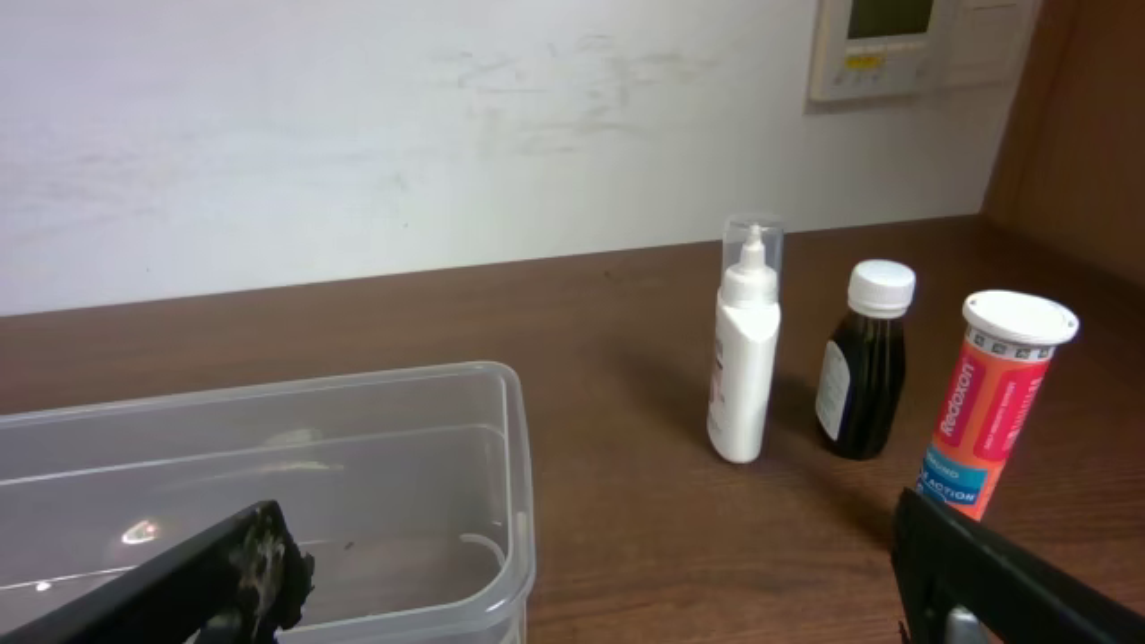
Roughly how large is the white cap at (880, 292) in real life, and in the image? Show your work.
True size ≈ 3.0 cm
Opposite edges: (875, 318), (886, 262)
Size in the image = sqrt((886 - 875)^2 + (318 - 262)^2) = 57 px
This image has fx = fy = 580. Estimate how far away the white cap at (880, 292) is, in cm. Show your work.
Distance = focal length * true size / size in the image = 580 * 3.0 / 57 = 30.5 cm
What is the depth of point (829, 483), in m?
0.322
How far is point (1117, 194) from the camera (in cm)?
50.8
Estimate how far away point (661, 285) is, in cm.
54.8
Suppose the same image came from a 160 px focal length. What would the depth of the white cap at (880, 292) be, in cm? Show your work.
Distance = focal length * true size / size in the image = 160 * 3.0 / 57 = 8.4 cm
